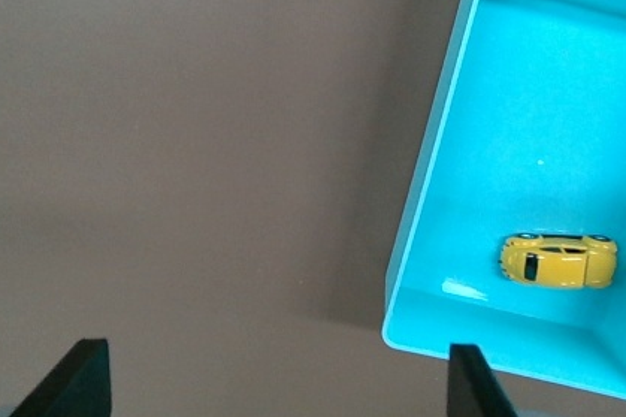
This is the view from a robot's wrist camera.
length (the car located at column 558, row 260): 10 cm
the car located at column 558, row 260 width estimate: 5 cm
